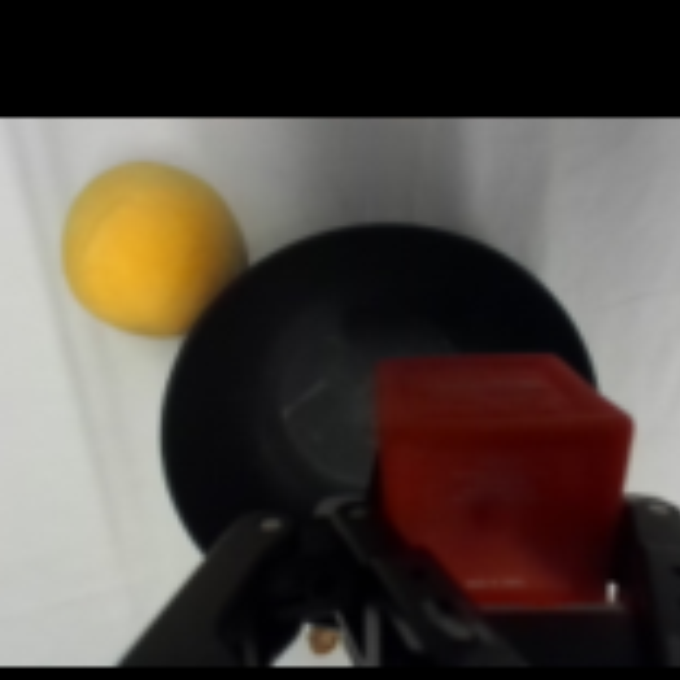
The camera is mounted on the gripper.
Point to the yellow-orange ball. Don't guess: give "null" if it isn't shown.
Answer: 154,246
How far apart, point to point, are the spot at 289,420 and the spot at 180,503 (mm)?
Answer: 70
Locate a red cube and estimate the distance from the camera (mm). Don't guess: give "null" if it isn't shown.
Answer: 494,477, 112 millimeters
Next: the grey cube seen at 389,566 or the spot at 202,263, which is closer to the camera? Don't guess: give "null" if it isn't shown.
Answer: null
